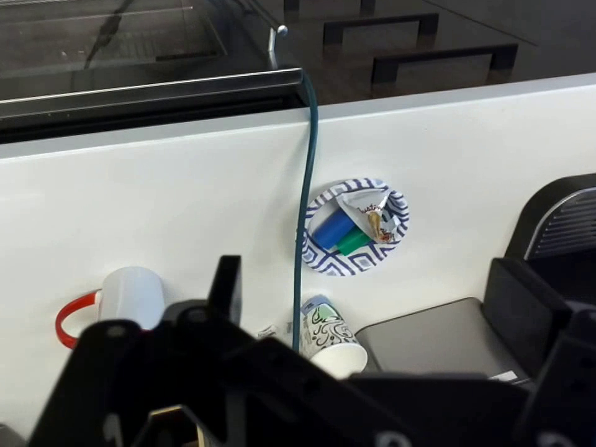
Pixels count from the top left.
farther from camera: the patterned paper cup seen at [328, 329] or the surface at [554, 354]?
the patterned paper cup seen at [328, 329]
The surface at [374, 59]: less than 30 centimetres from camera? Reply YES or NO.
NO
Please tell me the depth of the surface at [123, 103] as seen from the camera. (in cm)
49.2 centimetres
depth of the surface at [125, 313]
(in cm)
49.7 centimetres
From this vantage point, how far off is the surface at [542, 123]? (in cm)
60.5 centimetres
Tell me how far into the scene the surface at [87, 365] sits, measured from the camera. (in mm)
94 millimetres
